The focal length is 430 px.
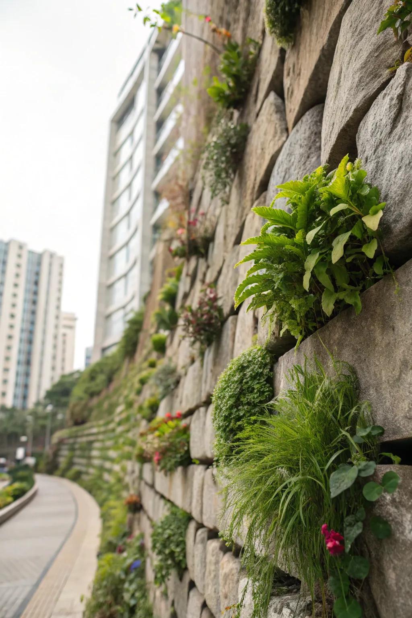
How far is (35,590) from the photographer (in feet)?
19.7

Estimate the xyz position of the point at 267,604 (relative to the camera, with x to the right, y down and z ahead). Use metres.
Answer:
(0.22, 1.07, 1.54)

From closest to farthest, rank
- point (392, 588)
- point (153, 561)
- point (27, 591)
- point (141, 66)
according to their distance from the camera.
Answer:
1. point (392, 588)
2. point (153, 561)
3. point (27, 591)
4. point (141, 66)

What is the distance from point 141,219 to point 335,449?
2584 centimetres

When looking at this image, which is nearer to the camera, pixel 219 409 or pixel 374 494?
pixel 374 494

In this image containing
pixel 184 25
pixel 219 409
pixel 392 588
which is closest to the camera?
pixel 392 588

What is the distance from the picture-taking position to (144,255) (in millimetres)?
25266

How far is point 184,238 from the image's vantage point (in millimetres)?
5609

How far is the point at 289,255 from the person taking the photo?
5.40ft

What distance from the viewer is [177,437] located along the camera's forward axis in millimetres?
4242

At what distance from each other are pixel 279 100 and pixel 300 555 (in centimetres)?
270

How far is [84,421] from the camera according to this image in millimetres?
21234

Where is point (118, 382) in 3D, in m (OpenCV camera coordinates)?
(-3.49, 2.91, 17.00)

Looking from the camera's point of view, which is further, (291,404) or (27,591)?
(27,591)

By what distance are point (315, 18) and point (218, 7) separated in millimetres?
3302

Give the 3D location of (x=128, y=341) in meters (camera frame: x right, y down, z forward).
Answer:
(-2.71, 1.15, 15.02)

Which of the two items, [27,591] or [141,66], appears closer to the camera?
[27,591]

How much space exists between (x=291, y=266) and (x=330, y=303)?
220 millimetres

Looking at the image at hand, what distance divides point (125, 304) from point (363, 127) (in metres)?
27.5

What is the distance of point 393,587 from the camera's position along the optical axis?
3.71 feet

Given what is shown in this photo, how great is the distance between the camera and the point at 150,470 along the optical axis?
20.8 feet

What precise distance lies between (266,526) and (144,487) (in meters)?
5.65

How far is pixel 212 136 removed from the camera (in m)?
4.59
